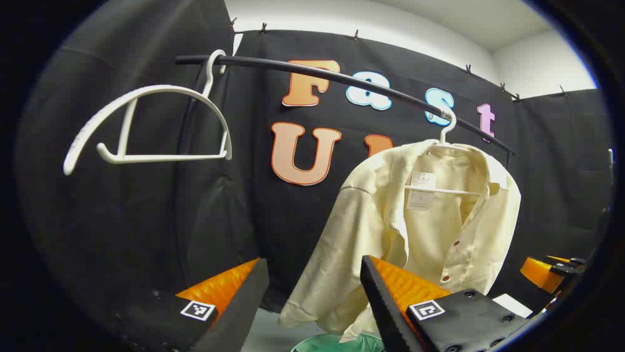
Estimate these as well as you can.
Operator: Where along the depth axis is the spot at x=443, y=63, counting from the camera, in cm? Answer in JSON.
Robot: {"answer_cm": 80.7}
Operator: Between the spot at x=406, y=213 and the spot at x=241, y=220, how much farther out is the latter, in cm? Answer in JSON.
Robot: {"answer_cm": 64.7}
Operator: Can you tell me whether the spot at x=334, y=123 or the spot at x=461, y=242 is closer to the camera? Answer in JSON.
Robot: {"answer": "spot at x=461, y=242"}
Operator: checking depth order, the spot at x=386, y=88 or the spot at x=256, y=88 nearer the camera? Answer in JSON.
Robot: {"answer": "spot at x=386, y=88"}
